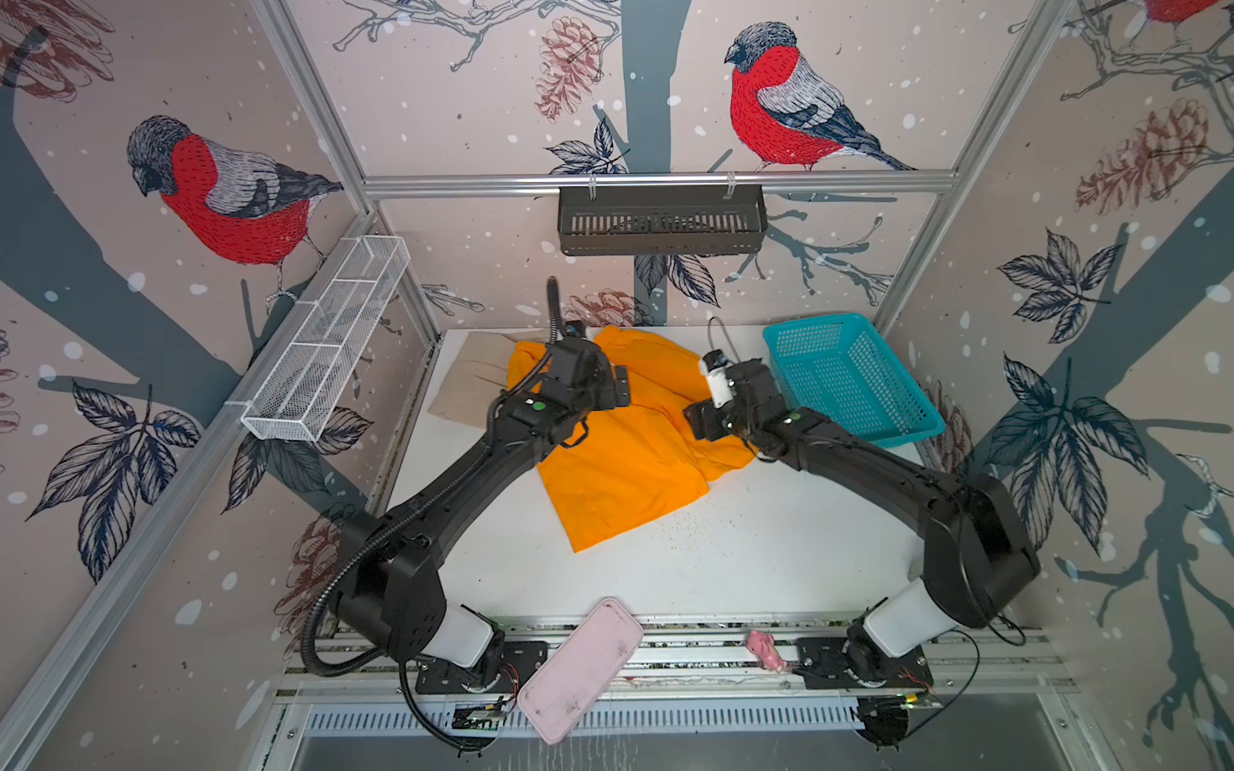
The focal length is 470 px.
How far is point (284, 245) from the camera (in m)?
0.77
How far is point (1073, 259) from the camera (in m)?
0.69
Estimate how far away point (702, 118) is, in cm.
87.9
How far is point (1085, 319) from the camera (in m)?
0.68
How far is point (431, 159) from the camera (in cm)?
92.0
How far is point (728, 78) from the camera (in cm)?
83.4
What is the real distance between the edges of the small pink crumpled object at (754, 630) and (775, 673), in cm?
6.5
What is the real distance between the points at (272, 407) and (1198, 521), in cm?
120.1
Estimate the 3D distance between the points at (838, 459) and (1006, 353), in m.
0.51
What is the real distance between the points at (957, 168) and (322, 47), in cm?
117.2
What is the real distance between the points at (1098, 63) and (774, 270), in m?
0.60
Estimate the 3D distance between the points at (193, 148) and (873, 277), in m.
1.29
